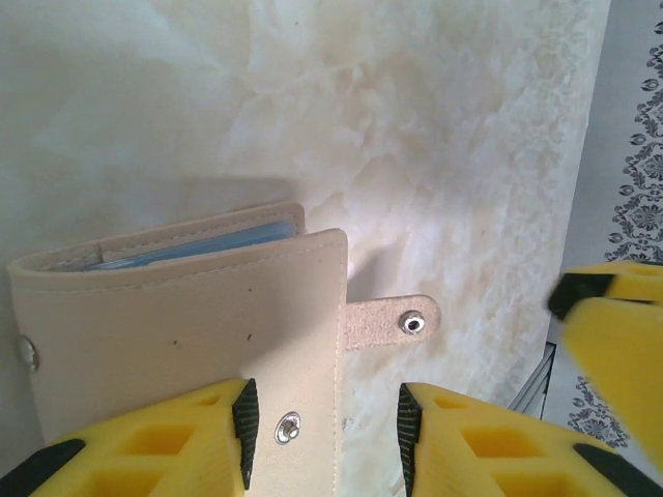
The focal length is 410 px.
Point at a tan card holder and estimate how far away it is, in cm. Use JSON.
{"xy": [125, 341], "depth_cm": 7.5}
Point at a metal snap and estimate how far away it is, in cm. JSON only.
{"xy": [412, 323], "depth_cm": 12.1}
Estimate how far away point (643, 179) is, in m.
0.46
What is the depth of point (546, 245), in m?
0.40
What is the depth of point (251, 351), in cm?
9.2
